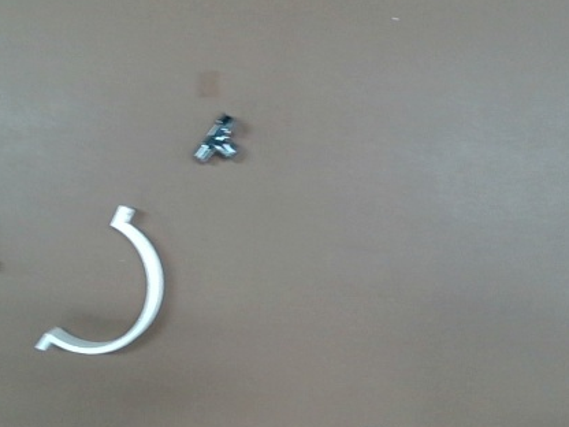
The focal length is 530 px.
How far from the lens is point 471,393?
23.20 inches

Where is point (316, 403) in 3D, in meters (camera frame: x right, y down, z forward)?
(0.036, 0.215, 0.595)

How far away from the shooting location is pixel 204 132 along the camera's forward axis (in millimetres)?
603

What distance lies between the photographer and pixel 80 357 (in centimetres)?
60.4

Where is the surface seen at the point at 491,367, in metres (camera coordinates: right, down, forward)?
(0.226, 0.169, 0.589)

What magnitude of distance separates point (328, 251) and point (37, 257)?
34.4 centimetres

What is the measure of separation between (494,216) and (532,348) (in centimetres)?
14.9

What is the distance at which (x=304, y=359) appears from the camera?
0.596m

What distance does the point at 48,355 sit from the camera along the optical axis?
0.606 metres

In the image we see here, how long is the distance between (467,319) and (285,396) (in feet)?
0.717

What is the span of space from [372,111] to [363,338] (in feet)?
0.825

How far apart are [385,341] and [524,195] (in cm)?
21.7

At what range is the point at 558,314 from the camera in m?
0.587

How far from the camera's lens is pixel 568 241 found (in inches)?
23.16

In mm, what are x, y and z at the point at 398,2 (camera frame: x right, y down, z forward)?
(122, -228, 597)

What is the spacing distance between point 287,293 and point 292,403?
126 millimetres

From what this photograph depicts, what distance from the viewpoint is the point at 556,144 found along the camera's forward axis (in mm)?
590

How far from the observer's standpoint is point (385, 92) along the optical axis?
1.960ft
